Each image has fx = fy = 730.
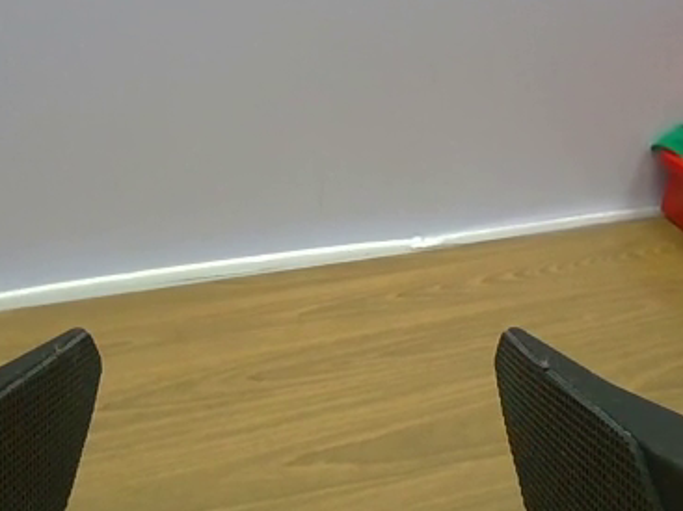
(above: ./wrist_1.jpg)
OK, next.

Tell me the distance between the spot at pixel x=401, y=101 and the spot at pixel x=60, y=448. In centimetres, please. 60.9 cm
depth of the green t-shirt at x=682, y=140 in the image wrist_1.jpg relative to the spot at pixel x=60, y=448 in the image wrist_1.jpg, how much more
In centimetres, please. 68.7 cm
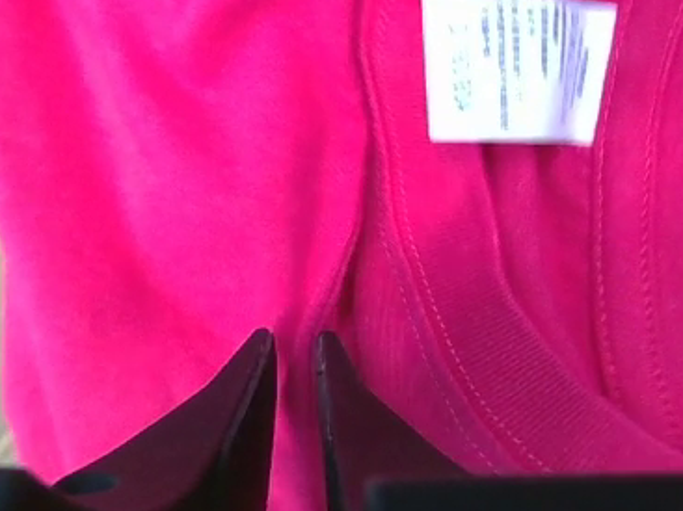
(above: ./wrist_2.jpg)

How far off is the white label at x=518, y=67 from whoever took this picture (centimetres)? 12.0 cm
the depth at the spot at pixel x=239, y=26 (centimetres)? 14.5 cm
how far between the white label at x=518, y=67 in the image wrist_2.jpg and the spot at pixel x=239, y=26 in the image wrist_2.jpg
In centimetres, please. 5.8 cm
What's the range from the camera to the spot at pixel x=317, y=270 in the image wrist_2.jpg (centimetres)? 14.5 cm
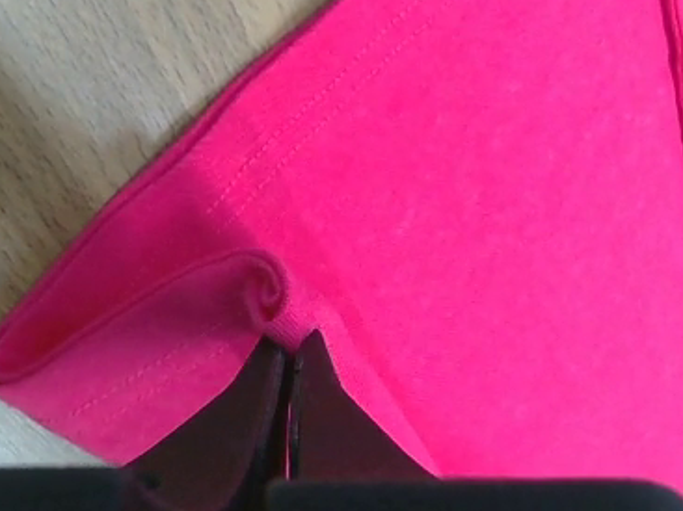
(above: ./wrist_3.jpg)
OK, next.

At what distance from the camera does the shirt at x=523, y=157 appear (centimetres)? 22.4 cm
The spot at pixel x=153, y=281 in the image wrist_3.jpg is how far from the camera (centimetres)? 16.8 cm
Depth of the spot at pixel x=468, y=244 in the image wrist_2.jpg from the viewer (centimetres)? 13.8 cm
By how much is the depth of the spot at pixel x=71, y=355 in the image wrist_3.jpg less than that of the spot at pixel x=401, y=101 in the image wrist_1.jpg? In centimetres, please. 54.1 cm
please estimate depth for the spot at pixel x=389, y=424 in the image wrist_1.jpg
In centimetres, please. 56.1 cm
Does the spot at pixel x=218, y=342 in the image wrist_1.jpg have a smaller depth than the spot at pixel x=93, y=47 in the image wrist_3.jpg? No
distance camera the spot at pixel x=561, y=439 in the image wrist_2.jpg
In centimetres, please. 13.5 cm
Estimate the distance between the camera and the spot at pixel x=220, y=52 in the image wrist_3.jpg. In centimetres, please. 15.8 cm
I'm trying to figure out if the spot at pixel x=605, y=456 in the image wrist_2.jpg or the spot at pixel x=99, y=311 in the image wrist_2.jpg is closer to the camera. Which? The spot at pixel x=605, y=456 in the image wrist_2.jpg
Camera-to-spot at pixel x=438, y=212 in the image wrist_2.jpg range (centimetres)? 13.8 cm
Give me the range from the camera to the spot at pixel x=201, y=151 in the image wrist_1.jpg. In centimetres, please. 66.4 cm
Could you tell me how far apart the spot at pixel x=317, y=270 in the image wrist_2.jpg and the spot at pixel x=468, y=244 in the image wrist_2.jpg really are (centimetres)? 3.0 cm
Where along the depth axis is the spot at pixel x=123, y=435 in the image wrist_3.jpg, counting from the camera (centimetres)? 17.5 cm
